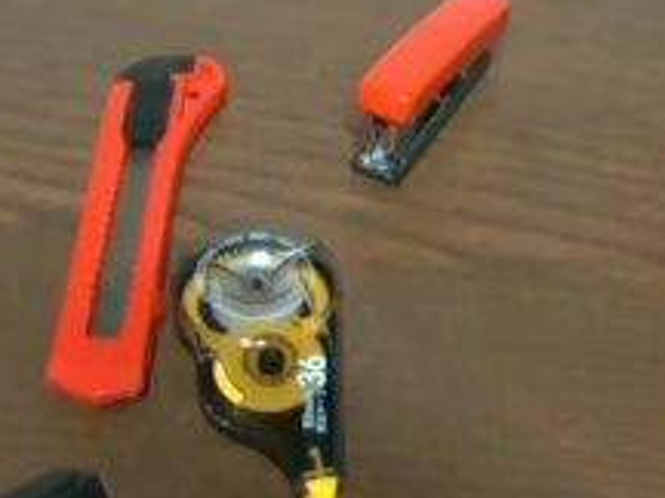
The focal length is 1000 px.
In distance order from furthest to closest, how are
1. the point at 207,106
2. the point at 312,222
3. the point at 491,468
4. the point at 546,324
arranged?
the point at 207,106 → the point at 312,222 → the point at 546,324 → the point at 491,468

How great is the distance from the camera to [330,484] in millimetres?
261

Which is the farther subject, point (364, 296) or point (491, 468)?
point (364, 296)

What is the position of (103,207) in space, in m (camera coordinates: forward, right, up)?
(0.327, -0.067, 0.013)

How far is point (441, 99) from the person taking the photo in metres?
0.368

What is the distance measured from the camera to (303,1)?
1.413 ft

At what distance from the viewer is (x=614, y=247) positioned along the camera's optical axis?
13.31 inches

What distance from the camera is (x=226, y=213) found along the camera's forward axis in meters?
0.341

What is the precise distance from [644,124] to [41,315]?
0.230 metres

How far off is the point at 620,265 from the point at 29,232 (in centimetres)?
18.6

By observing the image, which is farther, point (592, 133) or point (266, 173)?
point (592, 133)

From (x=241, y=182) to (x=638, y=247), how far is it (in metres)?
0.137

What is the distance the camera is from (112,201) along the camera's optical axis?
1.080 ft

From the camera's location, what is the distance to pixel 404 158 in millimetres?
353

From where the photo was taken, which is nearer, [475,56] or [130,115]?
[130,115]

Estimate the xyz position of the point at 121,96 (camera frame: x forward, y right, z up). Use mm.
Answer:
(364, -70, 53)

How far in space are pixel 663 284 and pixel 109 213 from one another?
178 millimetres

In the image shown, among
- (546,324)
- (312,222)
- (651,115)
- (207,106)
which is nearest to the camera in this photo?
(546,324)

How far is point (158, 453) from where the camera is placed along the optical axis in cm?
27.8

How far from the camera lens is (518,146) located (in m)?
0.373

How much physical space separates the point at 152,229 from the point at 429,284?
0.279 ft

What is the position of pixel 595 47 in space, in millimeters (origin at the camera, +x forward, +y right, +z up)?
(425, 115, 89)

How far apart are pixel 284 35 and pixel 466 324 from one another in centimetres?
16.1
